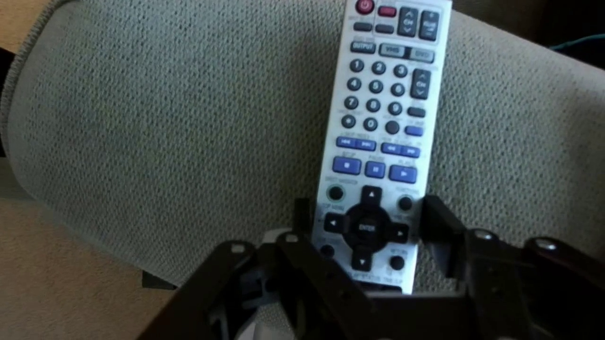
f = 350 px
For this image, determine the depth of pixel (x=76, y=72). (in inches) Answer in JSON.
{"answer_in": 7.8}
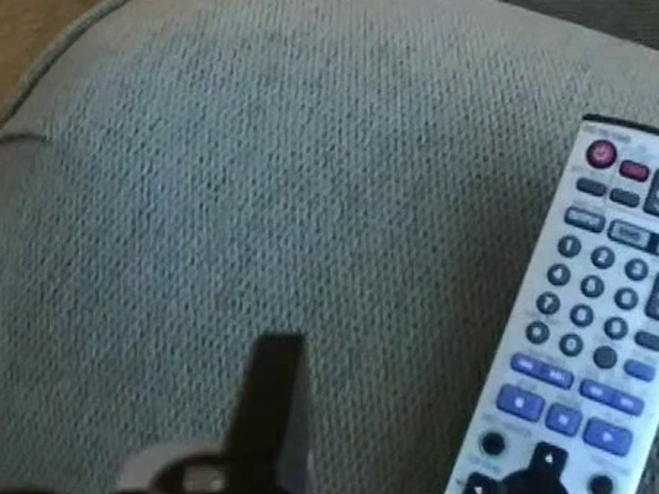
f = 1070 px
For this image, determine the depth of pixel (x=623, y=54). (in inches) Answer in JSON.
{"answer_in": 15.4}
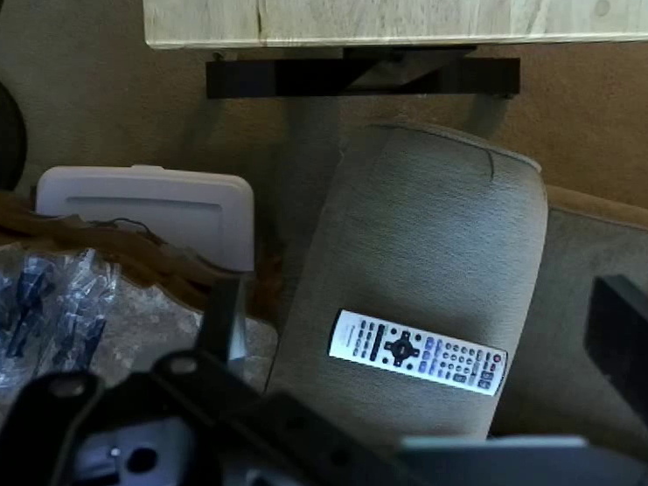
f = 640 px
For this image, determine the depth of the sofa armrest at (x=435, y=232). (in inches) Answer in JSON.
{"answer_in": 27.8}
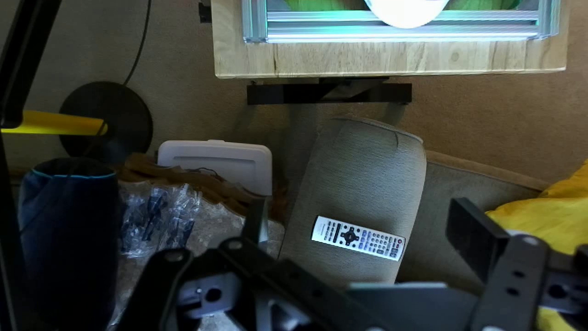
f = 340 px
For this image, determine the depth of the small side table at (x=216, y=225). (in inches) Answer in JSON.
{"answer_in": 33.6}
